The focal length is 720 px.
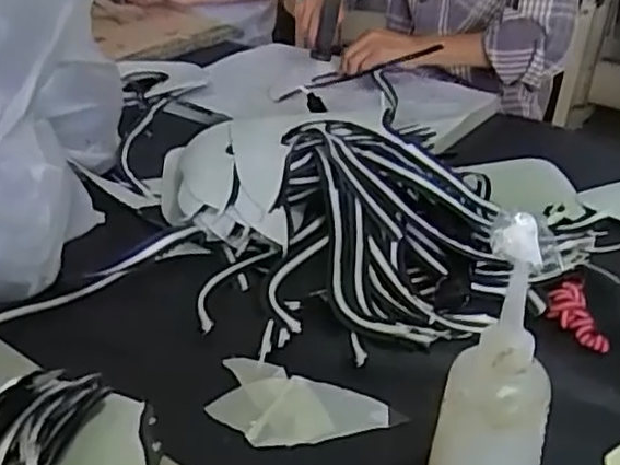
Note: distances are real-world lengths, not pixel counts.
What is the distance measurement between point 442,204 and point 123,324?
0.32 metres

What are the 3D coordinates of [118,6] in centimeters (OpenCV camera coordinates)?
(-34.9, -41.4, 133.8)

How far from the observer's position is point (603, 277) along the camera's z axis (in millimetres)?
630

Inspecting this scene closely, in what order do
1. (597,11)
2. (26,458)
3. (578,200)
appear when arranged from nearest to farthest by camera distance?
(26,458)
(578,200)
(597,11)

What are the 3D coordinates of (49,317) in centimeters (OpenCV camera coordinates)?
(-20.4, 6.7, 57.5)

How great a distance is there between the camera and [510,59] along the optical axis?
0.97 m

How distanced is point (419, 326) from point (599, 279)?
18.5cm

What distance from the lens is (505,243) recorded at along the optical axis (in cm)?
35.5

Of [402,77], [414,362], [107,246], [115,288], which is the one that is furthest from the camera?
[402,77]

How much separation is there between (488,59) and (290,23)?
1.836ft

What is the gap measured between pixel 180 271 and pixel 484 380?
1.106ft

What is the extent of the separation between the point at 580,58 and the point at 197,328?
2.26m

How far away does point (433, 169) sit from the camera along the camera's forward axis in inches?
27.79

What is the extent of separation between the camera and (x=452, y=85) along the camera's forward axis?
102.2 centimetres

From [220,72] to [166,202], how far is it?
1.260 feet

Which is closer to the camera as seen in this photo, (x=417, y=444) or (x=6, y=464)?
(x=6, y=464)

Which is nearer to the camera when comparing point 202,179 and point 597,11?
point 202,179

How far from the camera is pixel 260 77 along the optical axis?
1060 mm

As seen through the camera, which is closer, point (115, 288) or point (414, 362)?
point (414, 362)

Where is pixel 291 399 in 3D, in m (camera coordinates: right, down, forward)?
(-0.013, 0.118, 0.510)

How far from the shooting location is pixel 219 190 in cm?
72.0

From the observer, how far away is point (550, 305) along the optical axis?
0.59 m

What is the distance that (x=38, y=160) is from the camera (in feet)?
1.83
